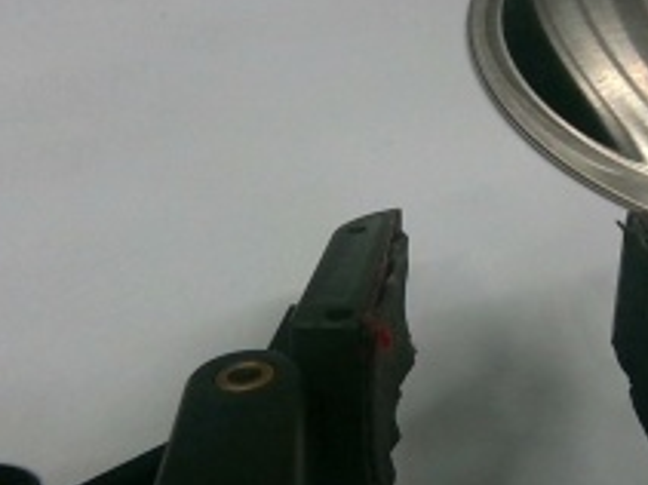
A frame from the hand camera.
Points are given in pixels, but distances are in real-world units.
Prompt: Say how far the point at [216, 130] is from the point at [121, 366]. No need to be exact.
Response: 6 cm

Prompt: Say how far the point at [204, 139] is from the point at [376, 23]. No need to be exact.
Response: 6 cm

Prompt: Say how far the point at [391, 53] is from the point at [440, 142]. No need to be exact.
Response: 4 cm

Prompt: Could you estimate how far the point at [440, 142] is from the camera? No need to be exact.
Response: 15 cm

